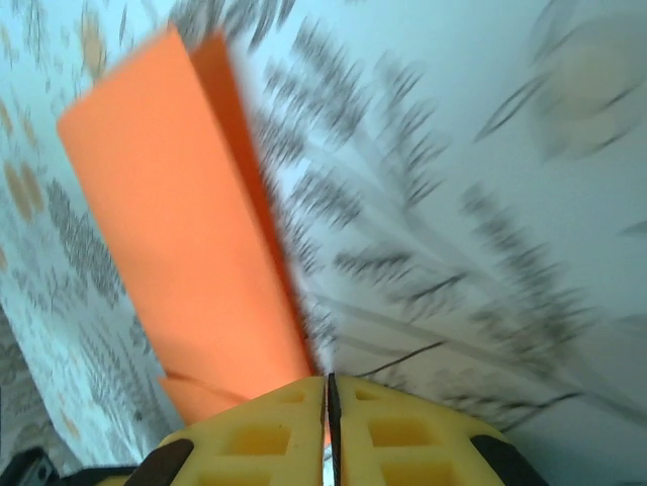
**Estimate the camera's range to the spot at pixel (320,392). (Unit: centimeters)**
7.9 cm.

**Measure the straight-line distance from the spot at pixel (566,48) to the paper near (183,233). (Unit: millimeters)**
99 mm.

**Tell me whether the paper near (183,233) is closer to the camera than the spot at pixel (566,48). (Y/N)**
N.

